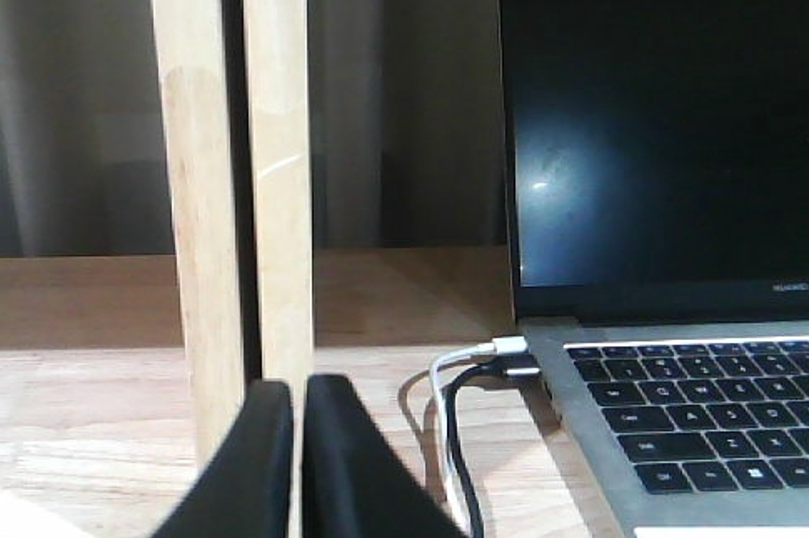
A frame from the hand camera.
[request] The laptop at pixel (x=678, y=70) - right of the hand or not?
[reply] yep
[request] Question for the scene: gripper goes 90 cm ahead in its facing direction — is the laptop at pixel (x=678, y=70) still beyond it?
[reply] nope
